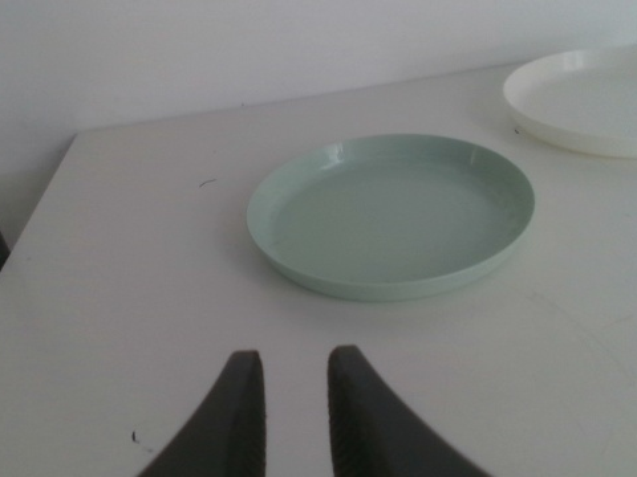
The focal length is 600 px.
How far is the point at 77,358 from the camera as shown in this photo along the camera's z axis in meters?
0.346

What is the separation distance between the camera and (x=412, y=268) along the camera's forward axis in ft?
1.234

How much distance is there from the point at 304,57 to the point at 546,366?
41.5 cm

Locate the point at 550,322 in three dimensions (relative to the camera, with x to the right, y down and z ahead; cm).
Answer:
(12.3, 4.5, 33.0)

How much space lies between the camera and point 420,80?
640 mm

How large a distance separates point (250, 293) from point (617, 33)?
1.624ft

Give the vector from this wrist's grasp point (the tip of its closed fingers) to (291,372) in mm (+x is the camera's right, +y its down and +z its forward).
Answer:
(-11, 41, 200)

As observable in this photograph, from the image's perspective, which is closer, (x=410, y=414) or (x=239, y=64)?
(x=410, y=414)

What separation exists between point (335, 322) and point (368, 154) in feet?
0.618

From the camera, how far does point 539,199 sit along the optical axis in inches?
16.84

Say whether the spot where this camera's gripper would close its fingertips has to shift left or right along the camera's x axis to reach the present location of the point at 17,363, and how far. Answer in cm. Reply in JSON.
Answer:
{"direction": "left", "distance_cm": 17.5}

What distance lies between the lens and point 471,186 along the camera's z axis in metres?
0.440

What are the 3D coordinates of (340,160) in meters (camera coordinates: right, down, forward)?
(0.018, -0.063, 0.493)

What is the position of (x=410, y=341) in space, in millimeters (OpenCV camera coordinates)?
(50, 56, 330)

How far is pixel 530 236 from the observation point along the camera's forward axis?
0.394 metres

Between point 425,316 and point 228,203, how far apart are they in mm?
199

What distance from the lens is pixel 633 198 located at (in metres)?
0.416

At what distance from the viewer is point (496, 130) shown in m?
0.523

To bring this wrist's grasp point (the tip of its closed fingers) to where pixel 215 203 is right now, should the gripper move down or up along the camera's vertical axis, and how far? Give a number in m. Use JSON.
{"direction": "up", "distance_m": 0.059}

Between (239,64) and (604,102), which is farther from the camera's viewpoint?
(239,64)

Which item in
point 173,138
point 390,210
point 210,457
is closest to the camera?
point 210,457

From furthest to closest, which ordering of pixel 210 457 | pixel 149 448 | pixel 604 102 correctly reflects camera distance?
pixel 604 102
pixel 149 448
pixel 210 457

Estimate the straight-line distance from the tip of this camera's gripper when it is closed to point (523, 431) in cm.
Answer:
19.2

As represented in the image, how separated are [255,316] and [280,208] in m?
0.113

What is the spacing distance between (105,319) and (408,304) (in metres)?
0.188

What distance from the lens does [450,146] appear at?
468mm

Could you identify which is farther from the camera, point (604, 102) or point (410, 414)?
point (604, 102)
